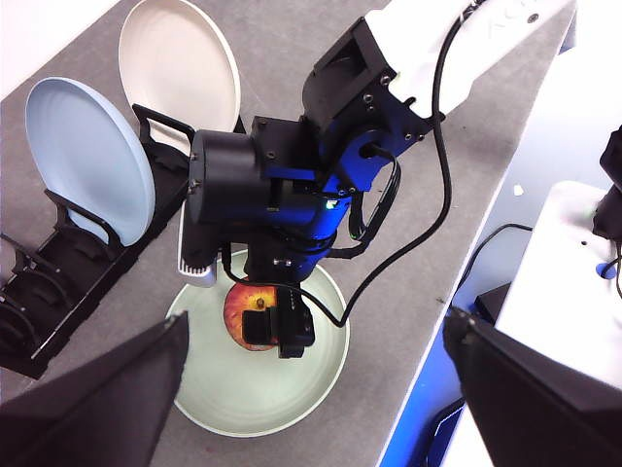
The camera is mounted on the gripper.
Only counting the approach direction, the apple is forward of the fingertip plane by 26.7 centimetres.
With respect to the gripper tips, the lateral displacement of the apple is 7.3 centimetres left.
